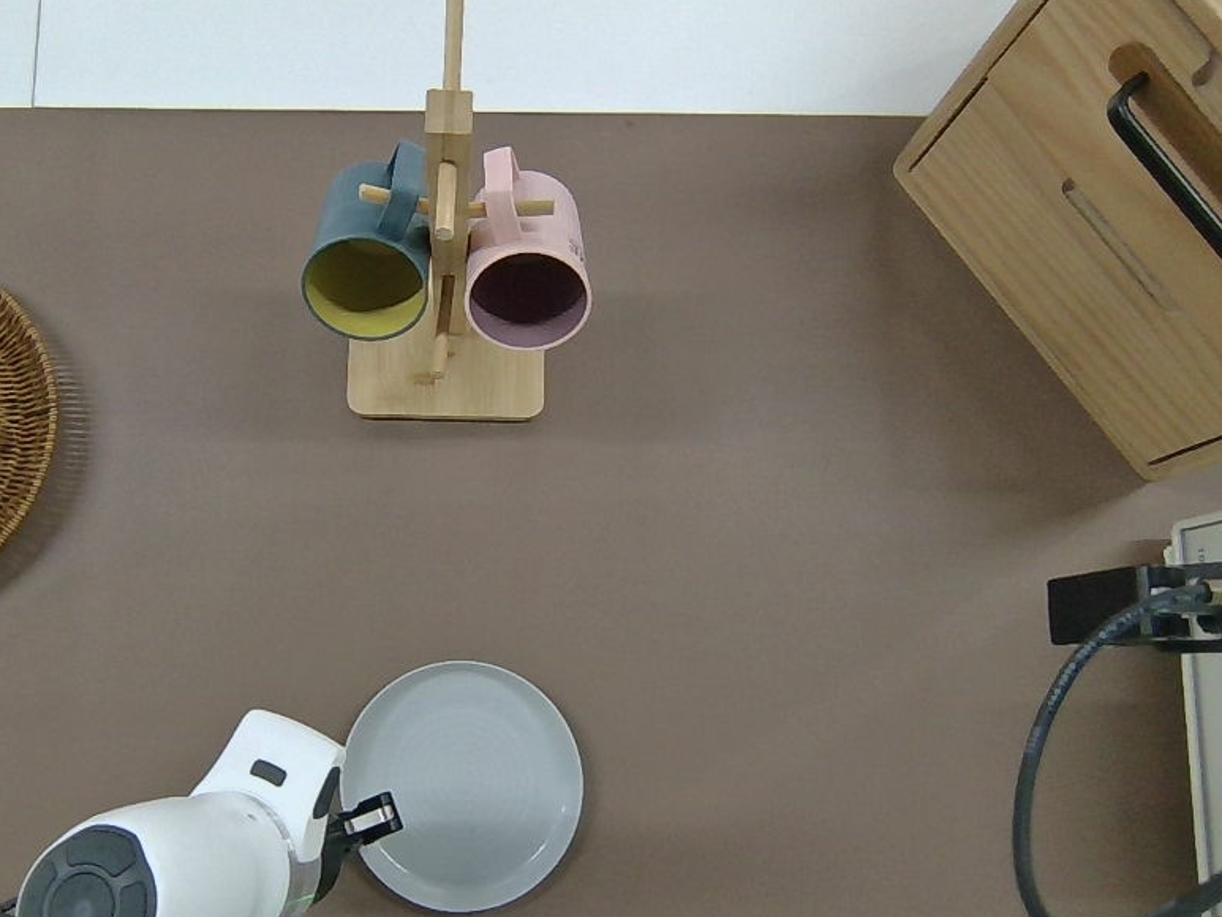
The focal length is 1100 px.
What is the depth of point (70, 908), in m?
0.490
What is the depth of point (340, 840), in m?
0.699
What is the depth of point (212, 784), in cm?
63.4
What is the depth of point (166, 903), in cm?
49.5
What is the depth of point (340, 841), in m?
0.699
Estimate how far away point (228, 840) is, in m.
0.552
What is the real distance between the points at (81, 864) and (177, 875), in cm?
4.3
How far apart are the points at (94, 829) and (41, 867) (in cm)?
2.7
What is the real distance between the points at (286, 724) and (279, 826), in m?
0.061
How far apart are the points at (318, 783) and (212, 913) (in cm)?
11.7
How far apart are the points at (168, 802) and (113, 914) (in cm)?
7.7
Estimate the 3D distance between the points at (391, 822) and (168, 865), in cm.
24.9
